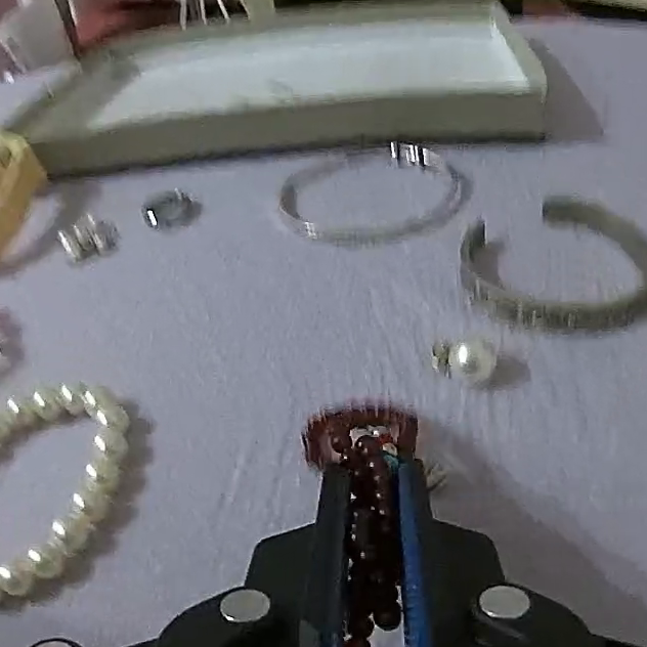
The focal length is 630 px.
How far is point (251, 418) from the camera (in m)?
0.172
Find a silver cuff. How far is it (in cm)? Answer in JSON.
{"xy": [405, 155], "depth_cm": 28.1}
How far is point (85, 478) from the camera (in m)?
0.154
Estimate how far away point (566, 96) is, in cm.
33.3
